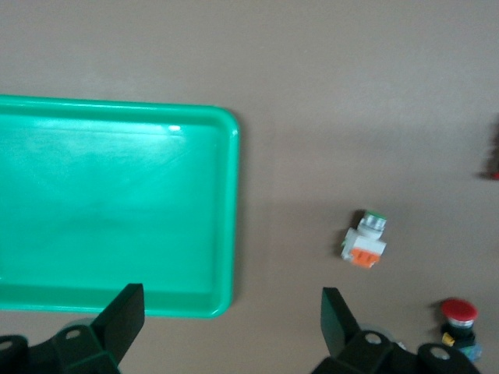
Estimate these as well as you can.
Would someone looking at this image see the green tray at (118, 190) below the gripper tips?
no
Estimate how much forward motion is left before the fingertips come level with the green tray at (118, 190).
7.7 in
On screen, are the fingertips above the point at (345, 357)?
yes
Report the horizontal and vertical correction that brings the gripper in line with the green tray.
5.8 in to the left, then 1.8 in up
